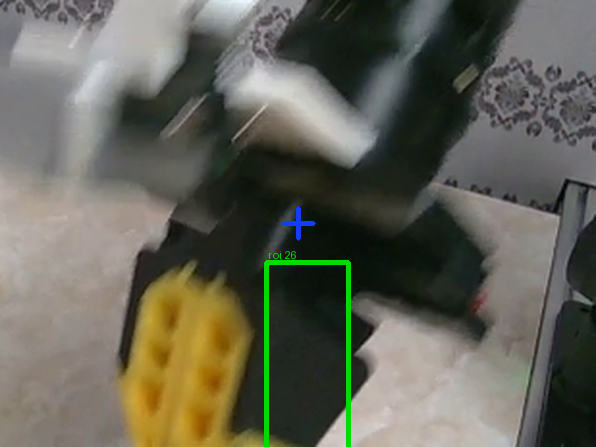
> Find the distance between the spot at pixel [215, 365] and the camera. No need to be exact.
19 cm.
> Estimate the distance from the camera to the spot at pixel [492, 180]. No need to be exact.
80 cm.
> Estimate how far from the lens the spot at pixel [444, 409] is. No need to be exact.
49 cm.
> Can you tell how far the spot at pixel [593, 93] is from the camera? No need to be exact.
73 cm.
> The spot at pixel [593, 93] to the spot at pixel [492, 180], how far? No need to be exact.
12 cm.
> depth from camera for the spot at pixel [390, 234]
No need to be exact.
20 cm.
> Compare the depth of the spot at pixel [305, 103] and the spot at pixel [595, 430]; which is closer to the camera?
The spot at pixel [305, 103].
